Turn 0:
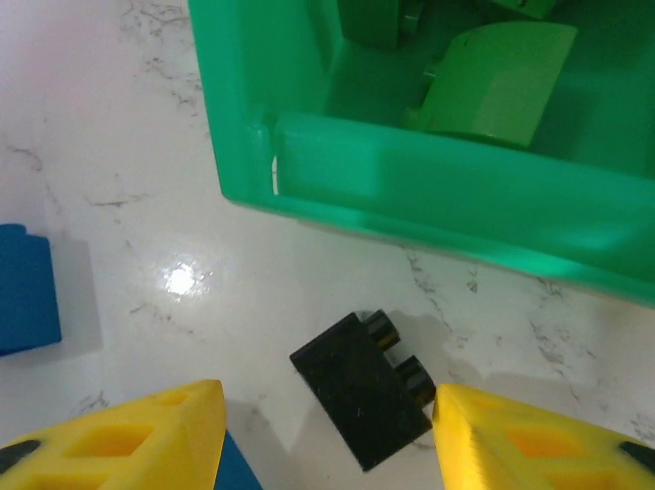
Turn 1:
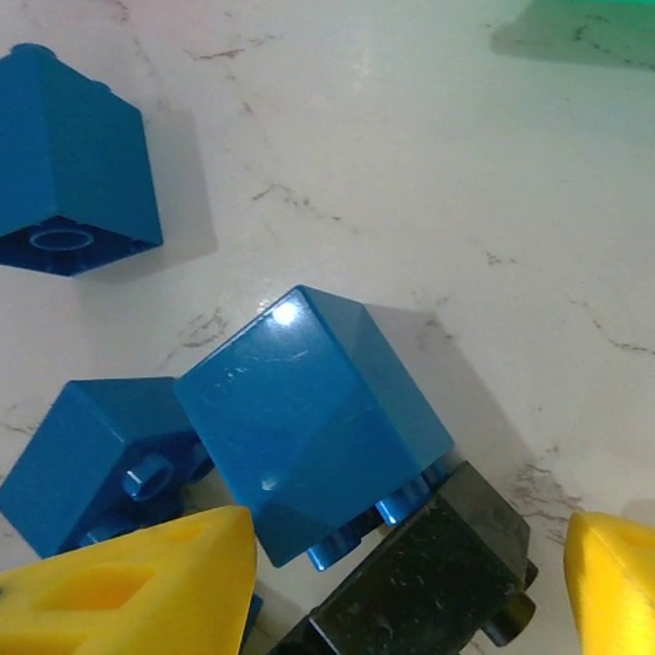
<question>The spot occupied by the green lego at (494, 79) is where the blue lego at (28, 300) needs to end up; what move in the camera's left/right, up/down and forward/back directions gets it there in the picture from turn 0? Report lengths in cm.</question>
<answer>right by 13.8, up by 5.9 and back by 3.2</answer>
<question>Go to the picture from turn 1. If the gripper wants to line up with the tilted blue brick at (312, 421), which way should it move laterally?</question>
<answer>left</answer>
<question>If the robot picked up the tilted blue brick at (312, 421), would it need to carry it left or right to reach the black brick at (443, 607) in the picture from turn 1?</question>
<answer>right</answer>
